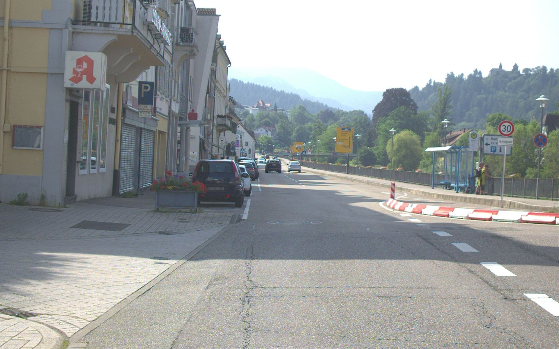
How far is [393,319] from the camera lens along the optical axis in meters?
9.09

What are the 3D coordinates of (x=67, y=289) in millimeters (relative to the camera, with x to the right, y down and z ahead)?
(-2268, 1276, 10792)

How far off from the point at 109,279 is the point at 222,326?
3523 millimetres

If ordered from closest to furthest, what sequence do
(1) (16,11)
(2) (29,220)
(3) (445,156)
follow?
1. (2) (29,220)
2. (1) (16,11)
3. (3) (445,156)

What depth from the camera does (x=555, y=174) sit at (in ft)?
120

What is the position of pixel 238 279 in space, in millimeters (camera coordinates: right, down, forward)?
(-459, 1273, 11835)

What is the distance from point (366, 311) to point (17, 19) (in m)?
15.1

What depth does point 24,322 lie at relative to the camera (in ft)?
29.0

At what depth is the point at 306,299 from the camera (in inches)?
403

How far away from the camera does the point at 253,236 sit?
1775cm

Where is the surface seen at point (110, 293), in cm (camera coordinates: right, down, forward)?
(-180, 131, 1074)

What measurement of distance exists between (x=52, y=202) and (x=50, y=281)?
36.9ft

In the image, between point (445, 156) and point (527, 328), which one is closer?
point (527, 328)

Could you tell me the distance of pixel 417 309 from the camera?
31.2 feet

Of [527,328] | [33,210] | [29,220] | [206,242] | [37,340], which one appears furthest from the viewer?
[33,210]

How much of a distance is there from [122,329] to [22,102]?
1473 cm

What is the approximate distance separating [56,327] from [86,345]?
3.15 ft

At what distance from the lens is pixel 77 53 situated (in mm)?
21877

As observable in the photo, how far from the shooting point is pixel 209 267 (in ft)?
42.7

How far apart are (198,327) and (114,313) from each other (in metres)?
1.30

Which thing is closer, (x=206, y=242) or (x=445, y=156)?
(x=206, y=242)

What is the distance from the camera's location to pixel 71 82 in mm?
22171

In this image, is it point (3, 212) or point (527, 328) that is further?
point (3, 212)
